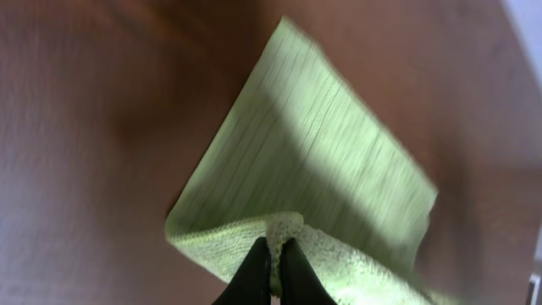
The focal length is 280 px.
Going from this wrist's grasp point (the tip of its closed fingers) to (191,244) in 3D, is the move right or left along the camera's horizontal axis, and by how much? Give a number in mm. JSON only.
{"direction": "left", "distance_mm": 49}

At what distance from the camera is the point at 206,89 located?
0.559ft

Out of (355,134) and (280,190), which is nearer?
(280,190)

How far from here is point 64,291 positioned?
13.9 centimetres

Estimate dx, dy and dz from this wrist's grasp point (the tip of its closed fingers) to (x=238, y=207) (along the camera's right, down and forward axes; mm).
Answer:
(-23, 4, 95)

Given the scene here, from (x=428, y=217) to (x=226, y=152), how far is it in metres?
0.301

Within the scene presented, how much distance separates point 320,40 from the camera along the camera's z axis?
218 millimetres

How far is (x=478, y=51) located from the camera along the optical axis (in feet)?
1.280

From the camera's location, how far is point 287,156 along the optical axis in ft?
0.697

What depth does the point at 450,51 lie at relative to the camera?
1.129 feet

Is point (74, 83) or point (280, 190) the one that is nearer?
point (74, 83)

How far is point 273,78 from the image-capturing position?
19.7 cm

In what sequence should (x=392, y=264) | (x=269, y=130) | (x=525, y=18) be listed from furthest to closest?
(x=525, y=18) → (x=392, y=264) → (x=269, y=130)

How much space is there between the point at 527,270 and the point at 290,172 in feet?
2.730

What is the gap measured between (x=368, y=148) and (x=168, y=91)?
7.52 inches

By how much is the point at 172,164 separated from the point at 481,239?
0.551m

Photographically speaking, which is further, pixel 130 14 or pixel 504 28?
pixel 504 28

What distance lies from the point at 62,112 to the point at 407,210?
33.3 centimetres

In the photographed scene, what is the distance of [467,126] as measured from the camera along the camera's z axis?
394 mm

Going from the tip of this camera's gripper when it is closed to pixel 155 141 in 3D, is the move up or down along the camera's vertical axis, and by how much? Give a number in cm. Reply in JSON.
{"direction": "up", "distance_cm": 4.0}

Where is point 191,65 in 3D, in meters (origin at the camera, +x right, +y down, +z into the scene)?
(-0.049, -0.052, 0.164)

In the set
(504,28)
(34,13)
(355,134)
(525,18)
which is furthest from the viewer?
(525,18)

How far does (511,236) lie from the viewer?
0.583m

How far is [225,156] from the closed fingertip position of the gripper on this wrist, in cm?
9.7

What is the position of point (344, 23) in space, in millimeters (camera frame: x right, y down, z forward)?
(60, -110, 232)

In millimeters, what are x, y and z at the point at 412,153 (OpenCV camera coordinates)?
(159, 1, 315)

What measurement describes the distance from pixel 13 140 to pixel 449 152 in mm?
434
